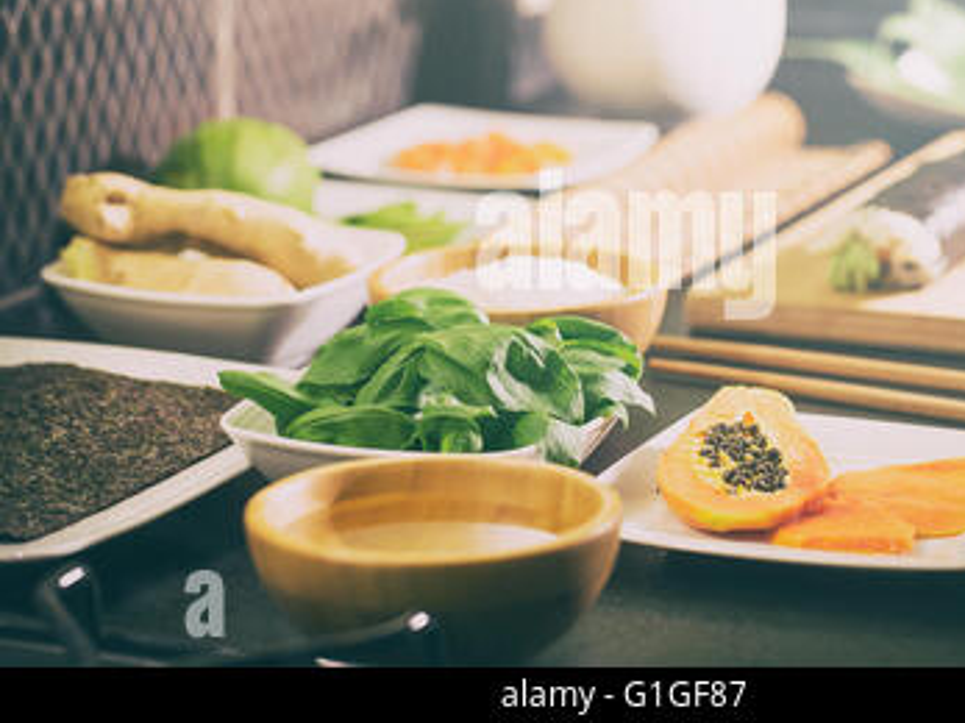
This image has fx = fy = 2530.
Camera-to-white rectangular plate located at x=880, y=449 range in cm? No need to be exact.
100 cm
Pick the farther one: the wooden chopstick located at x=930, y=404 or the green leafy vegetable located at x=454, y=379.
the wooden chopstick
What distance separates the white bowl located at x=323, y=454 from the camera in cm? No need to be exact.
91 cm
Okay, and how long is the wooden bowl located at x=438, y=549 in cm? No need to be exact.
12 cm
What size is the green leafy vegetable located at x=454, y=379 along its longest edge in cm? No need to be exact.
15 cm
